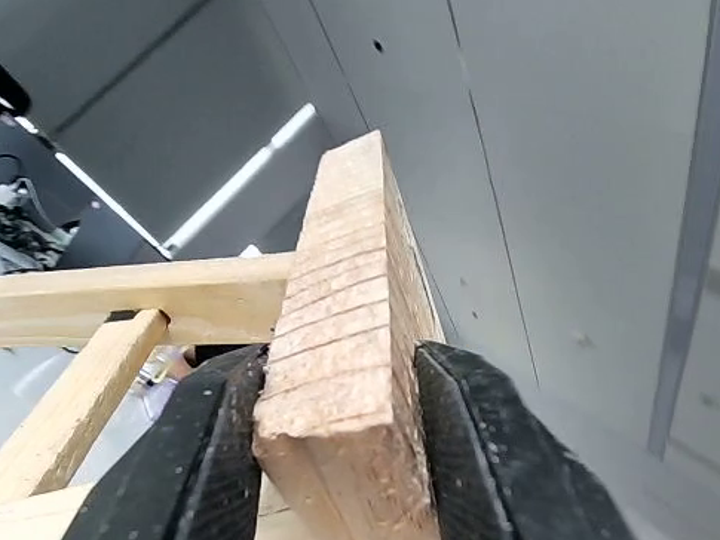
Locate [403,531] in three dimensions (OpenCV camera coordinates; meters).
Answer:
(0.008, 0.048, 0.078)

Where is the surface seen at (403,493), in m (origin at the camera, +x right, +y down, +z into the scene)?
(0.007, 0.038, 0.074)

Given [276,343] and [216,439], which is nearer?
[216,439]

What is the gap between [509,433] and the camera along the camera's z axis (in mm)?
61

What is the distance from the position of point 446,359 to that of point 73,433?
11.8 cm

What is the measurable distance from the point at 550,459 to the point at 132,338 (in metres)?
0.150

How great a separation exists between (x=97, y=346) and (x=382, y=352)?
0.419 feet

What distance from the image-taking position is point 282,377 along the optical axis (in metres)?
0.083

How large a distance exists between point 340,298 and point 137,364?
100 mm

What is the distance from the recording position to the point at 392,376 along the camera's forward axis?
0.078m

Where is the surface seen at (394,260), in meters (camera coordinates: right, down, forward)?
(0.009, -0.002, 0.119)

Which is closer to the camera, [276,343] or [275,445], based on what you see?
[275,445]

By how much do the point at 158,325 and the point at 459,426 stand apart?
0.144m

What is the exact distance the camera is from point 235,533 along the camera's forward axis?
62mm

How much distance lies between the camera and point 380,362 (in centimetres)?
8.0

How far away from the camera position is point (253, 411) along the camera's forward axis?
7.7 cm

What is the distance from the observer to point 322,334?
92mm

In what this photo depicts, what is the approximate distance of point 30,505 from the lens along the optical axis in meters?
0.093

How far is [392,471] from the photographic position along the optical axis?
72mm

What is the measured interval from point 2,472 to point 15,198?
1406 millimetres
